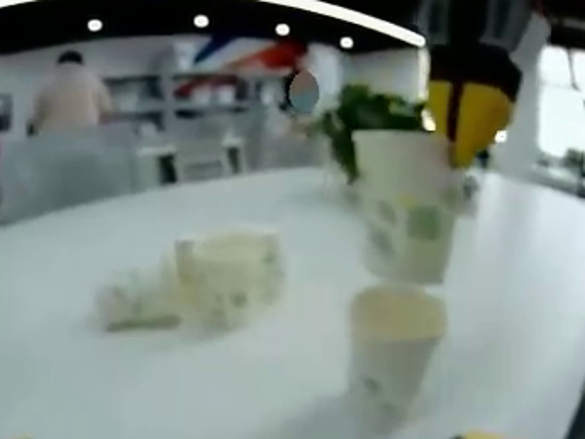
Prompt: How far is point (114,131) to point (482,85) in inches?
Response: 44.7 inches.

Prompt: How far does point (151,87) lie from the point of view of this shot in inches?
Response: 190.6 inches.

Prompt: I wonder if point (114,131) is further away from the camera than point (445,263). (yes/no)
Response: Yes.

